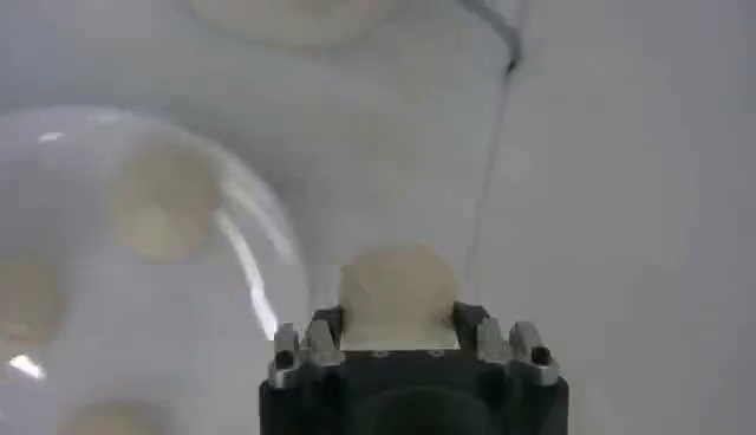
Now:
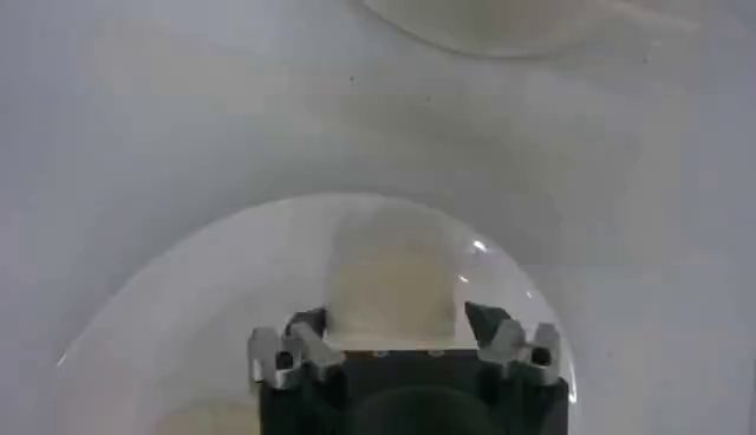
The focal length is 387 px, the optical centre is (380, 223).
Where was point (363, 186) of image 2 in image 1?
[159, 107]
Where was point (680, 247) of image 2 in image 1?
[414, 196]
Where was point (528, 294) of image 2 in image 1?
[274, 199]
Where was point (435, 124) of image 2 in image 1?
[225, 74]
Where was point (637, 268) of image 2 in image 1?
[378, 205]
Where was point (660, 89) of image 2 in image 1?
[410, 83]
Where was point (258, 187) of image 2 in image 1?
[67, 91]
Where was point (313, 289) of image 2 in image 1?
[104, 171]
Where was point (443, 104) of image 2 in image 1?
[234, 61]
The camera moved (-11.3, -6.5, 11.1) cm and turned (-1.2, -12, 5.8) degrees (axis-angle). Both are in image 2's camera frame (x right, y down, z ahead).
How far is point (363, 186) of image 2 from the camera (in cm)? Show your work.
In image 1: (159, 107)
Lens distortion: small
Without the rotation = (159, 107) rotated by (1.2, 12, -5.8) degrees = (246, 126)
Parallax in x = 246 − 363 = -117 px
Pixels from centre = 246 − 380 = -134 px
Depth = (focal length × move right − pixels from centre × move ahead) / parallax = (387 × (-11.3) − (-134) × 11.1) / (-117) = (-4373.1 − (-1487.4)) / (-117) = -2885.7 / (-117) = 24.7 cm
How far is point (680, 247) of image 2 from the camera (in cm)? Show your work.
In image 1: (414, 196)
Lens distortion: small
Without the rotation = (414, 196) rotated by (1.2, 12, -5.8) degrees = (495, 179)
Parallax in x = 495 − 680 = -185 px
Pixels from centre = 495 − 380 = 115 px
Depth = (focal length × move right − pixels from centre × move ahead) / parallax = (387 × (-11.3) − 115 × 11.1) / (-185) = (-4373.1 − 1276.5) / (-185) = -5649.6 / (-185) = 30.5 cm
